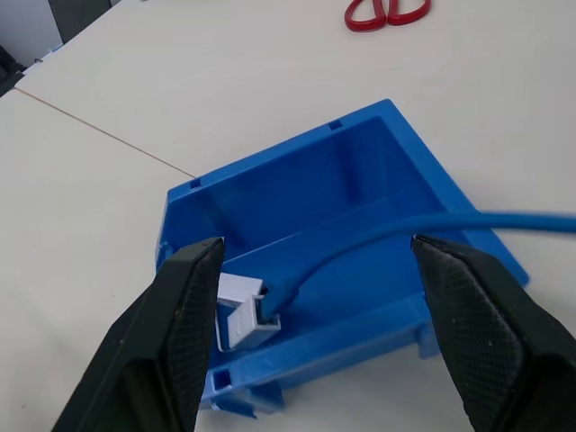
Of the bin located at x=431, y=184 and the spot at pixel x=463, y=263, the one farther from the camera is the bin located at x=431, y=184.
Depth-wise, of the white coupler located at x=241, y=315 and the spot at pixel x=24, y=394, the nearer is the white coupler located at x=241, y=315.
The picture puts the spot at pixel x=310, y=349 at a depth of 14 cm.
In camera coordinates, the spot at pixel x=186, y=283 has a depth of 7 cm.
The spot at pixel x=326, y=405 appears at a camera distance of 18 cm.
The spot at pixel x=386, y=123 sits 19 cm from the camera.
